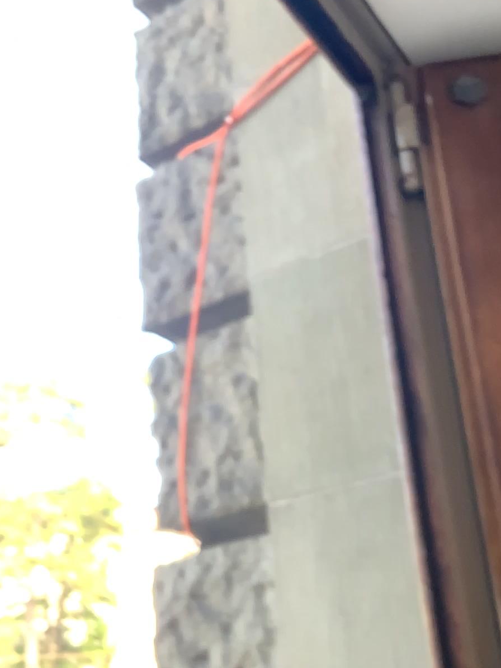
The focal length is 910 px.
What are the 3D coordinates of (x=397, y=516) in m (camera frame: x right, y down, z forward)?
(0.26, 0.33, 1.62)

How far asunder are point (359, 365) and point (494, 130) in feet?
1.64

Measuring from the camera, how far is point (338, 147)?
6.38 ft

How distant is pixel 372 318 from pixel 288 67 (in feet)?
2.35

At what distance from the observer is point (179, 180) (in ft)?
7.61

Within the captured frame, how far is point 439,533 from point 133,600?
3.05 ft

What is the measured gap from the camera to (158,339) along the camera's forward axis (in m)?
2.22

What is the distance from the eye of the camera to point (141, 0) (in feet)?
8.67

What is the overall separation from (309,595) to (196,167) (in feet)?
3.65

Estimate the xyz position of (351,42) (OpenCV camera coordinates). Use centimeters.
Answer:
(18, -53, 167)

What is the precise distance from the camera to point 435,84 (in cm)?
166

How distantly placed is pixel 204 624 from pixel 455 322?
862 mm

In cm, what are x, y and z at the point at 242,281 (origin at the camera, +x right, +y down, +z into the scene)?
(-2, -12, 209)

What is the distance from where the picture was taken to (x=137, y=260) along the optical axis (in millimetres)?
2340

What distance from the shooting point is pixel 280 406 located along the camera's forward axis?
1842 millimetres

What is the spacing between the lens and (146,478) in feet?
6.95

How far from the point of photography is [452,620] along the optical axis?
1341mm
